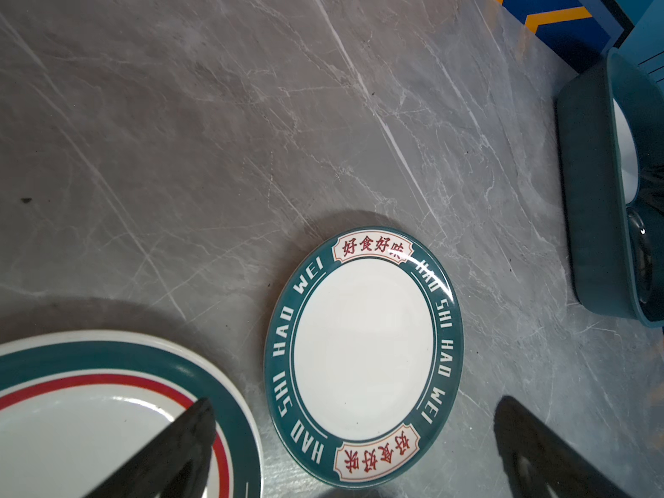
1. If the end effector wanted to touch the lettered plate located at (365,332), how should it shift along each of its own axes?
right by 0.2 inches, down by 3.0 inches, forward by 4.8 inches
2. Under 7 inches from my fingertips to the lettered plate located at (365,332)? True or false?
true
